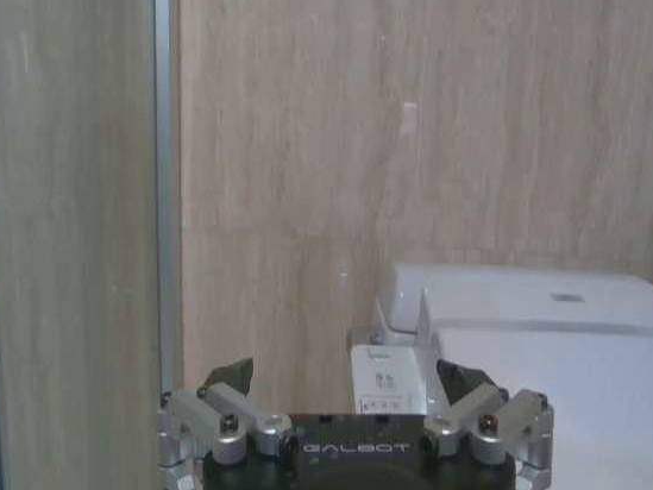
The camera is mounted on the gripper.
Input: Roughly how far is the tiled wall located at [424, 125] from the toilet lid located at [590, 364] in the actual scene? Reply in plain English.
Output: Looks like 413 mm.
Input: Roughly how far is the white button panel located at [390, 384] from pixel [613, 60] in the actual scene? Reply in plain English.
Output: Looks like 608 mm.
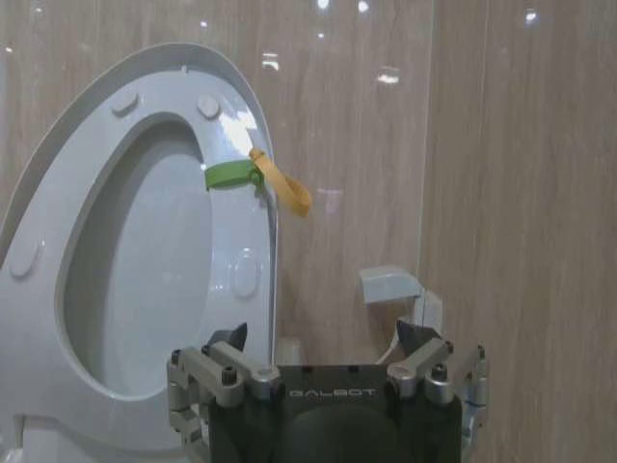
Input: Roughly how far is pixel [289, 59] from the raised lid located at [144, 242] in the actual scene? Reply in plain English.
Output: Looks like 457 mm.
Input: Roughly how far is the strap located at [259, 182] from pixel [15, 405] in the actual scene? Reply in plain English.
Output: Looks like 383 mm.
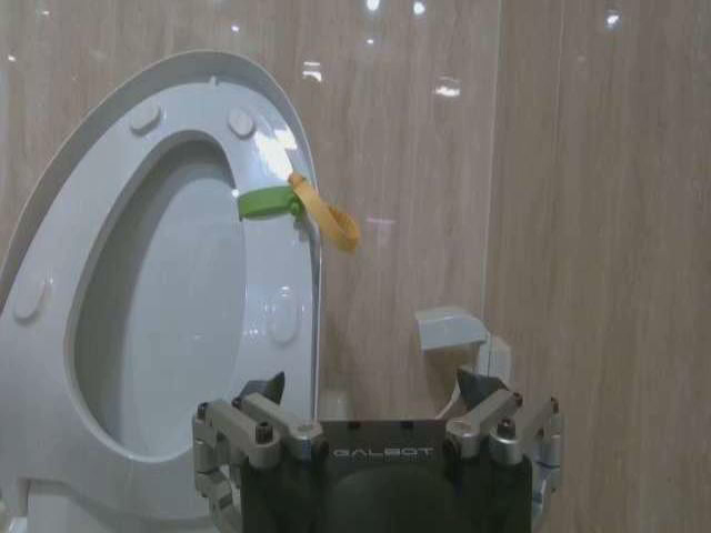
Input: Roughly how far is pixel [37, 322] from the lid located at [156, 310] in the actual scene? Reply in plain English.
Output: Looks like 117 mm.
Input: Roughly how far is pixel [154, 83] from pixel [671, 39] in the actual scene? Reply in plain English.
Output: Looks like 607 mm.
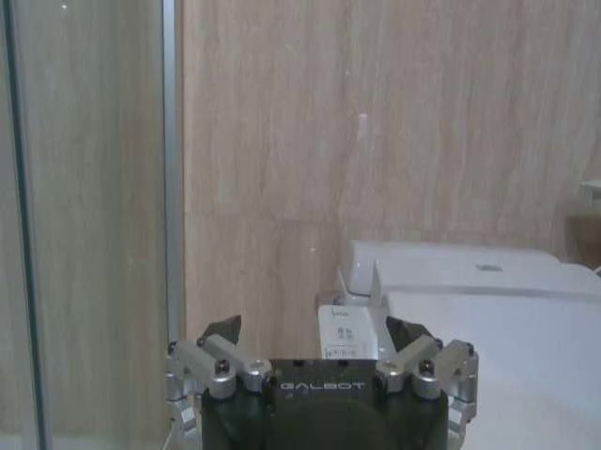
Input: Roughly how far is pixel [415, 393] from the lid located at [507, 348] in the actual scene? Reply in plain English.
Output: Looks like 341 mm.
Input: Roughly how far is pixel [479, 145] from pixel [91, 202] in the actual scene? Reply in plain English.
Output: Looks like 892 mm.
